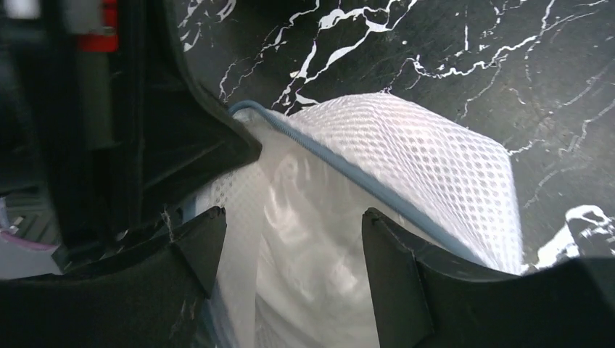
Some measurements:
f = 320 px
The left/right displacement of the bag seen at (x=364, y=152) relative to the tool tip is 31 mm right.
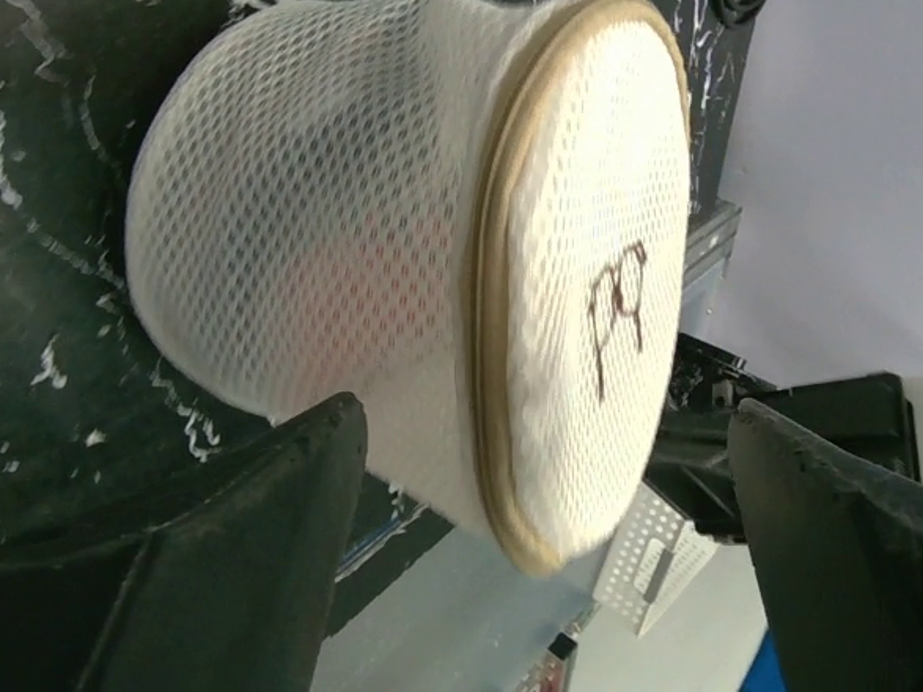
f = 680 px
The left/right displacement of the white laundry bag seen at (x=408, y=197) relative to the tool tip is 32 mm left.
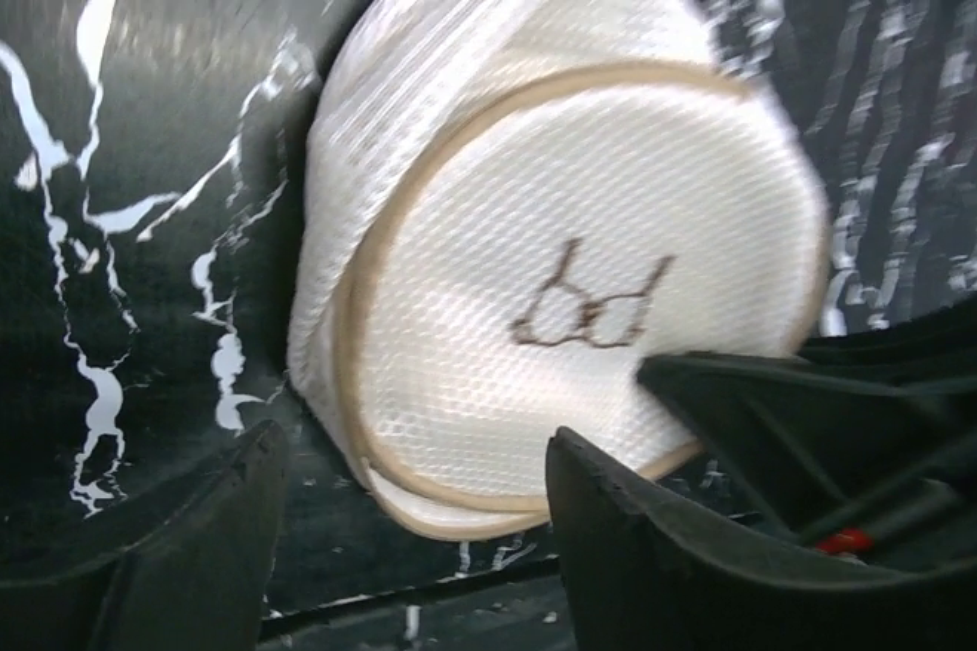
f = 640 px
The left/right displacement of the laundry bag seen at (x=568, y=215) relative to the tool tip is 42 mm right.
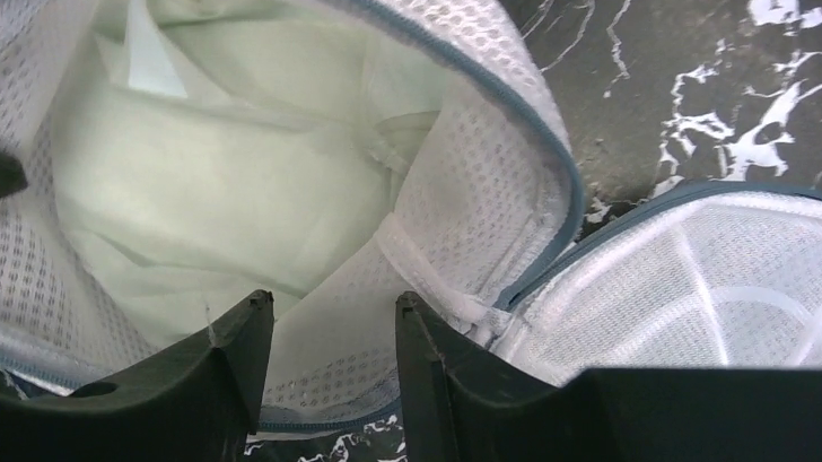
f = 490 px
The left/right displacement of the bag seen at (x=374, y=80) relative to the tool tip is 14 mm right.
